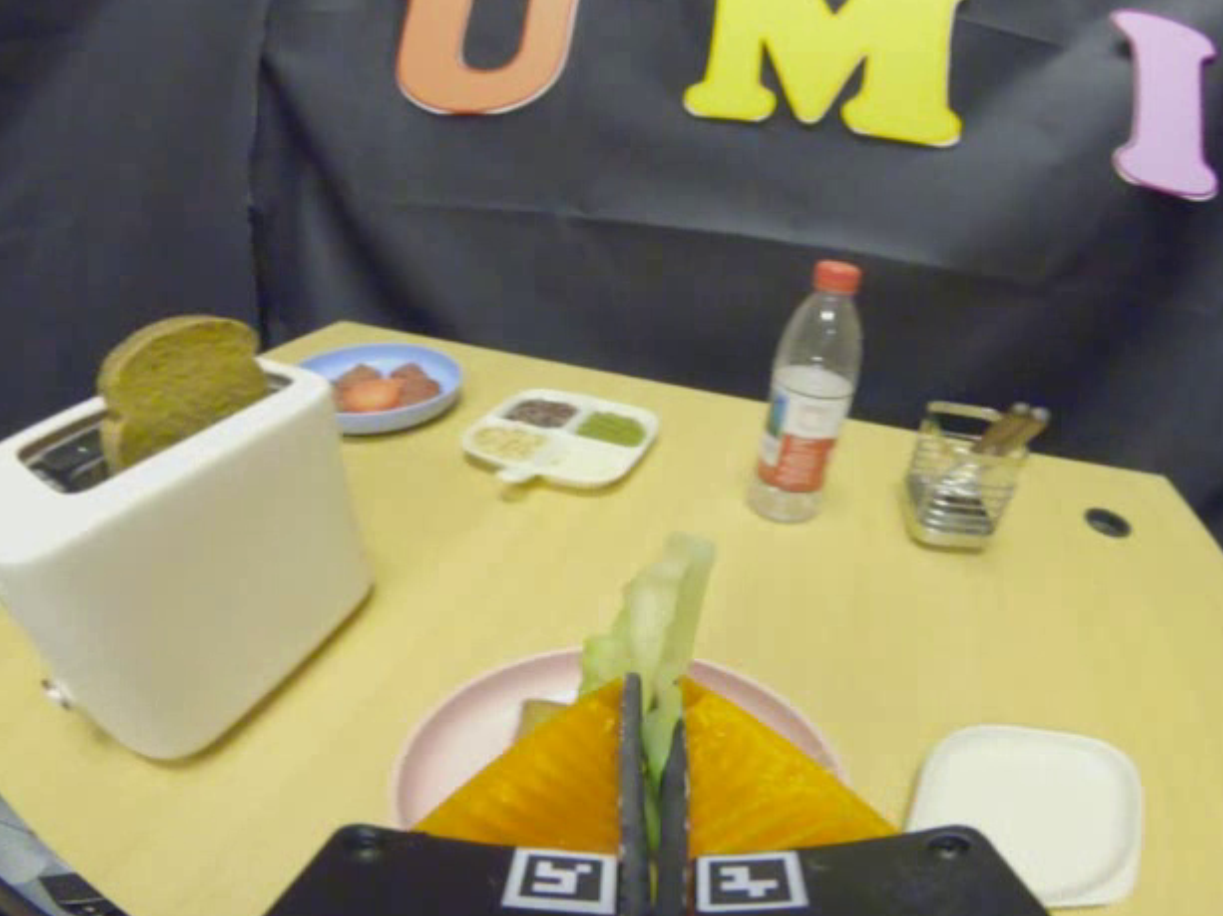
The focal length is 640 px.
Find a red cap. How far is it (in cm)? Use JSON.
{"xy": [836, 280], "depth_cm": 44.1}
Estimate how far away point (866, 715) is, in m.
0.32
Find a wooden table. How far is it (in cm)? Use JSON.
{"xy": [503, 587], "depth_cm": 39.4}
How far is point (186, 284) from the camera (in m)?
0.77
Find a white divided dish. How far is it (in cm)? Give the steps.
Position in the image: (563, 438)
Edges: (466, 434), (651, 444)
Span in the image = sqrt((651 - 466)^2 + (444 - 434)^2) = 185 px
Real span ≈ 16.7 cm
Distance from the camera = focal length * real span / span in the image = 640 * 16.7 / 185 = 57.8 cm
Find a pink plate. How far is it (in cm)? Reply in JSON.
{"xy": [463, 727], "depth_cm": 26.1}
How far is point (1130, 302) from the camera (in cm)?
71.1
